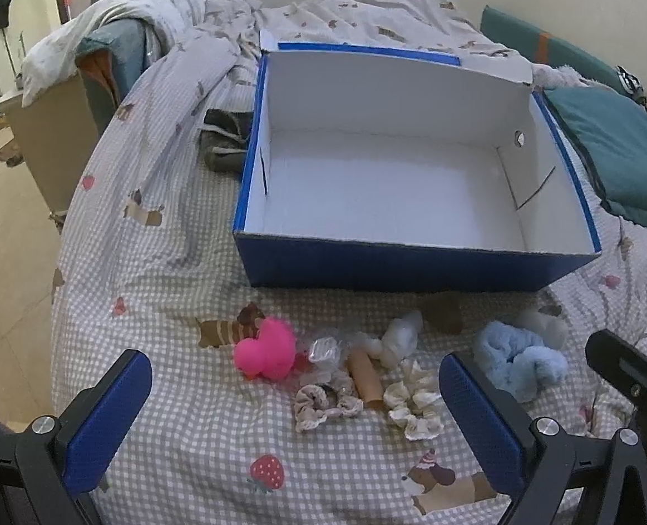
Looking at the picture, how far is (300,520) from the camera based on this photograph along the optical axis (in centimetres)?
17.9

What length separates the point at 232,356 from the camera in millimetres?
276

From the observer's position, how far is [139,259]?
1.097 ft

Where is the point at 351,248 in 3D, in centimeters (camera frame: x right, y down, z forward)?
(2.0, -1.0, 24.5)

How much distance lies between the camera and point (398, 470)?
0.212m

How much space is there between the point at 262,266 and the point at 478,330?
0.718ft

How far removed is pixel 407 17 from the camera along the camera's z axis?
105.6cm

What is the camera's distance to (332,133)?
430 millimetres

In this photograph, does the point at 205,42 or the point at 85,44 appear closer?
the point at 85,44

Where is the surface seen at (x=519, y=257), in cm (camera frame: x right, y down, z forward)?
(16.2, -0.3, 25.0)

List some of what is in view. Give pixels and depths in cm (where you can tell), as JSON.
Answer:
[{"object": "teal cushion", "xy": [627, 156]}, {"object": "light blue fluffy cloth", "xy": [519, 363], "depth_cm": 23.2}, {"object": "rumpled duvet", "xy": [355, 12], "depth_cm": 100.9}, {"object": "open blue box", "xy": [410, 271], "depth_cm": 28.5}, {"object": "pink plush", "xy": [263, 348], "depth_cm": 25.3}]

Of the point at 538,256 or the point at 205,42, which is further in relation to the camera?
the point at 205,42

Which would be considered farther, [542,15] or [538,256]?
[542,15]

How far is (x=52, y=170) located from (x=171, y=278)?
2.554 ft

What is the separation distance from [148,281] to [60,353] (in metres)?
0.123

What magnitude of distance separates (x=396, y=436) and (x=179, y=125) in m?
0.495

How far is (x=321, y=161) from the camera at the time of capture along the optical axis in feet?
1.345

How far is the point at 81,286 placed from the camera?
11.62 inches
